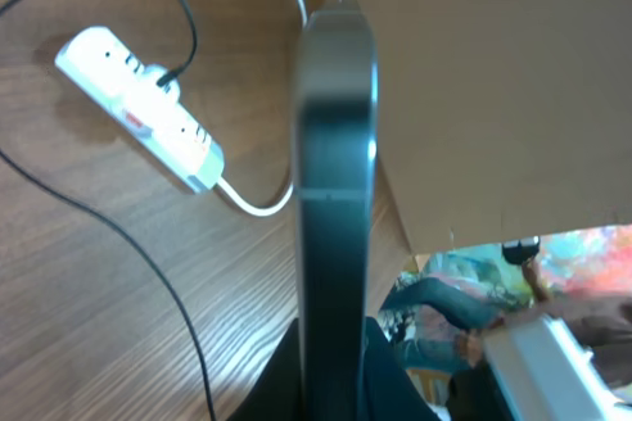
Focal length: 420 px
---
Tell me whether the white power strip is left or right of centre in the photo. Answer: Left
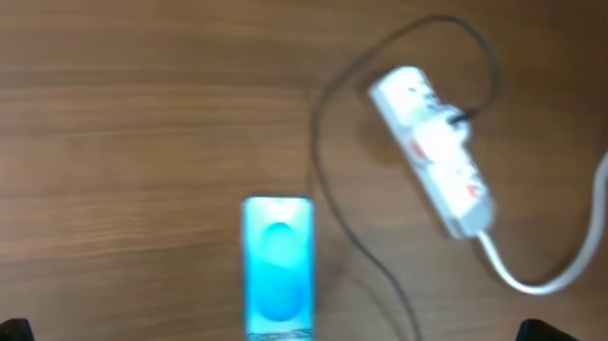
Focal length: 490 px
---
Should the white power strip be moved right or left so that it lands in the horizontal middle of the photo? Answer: Left
